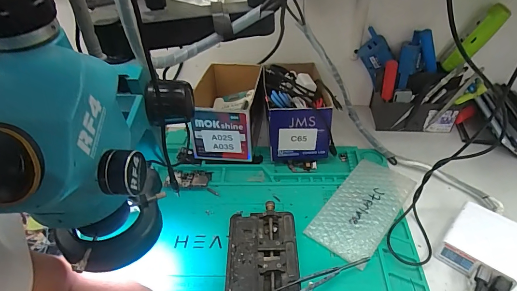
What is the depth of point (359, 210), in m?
0.468
